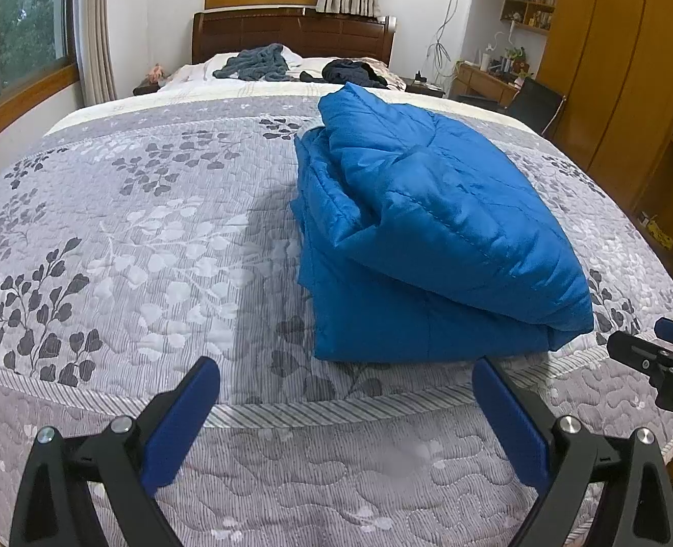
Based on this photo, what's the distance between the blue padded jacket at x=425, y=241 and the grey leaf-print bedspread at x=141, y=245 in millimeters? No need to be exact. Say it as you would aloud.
two hundred seventy-one millimetres

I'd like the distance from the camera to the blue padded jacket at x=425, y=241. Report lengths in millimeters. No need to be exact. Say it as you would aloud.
one hundred thirty-one millimetres

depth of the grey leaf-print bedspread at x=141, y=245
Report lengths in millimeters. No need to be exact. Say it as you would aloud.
two hundred sixty-nine millimetres

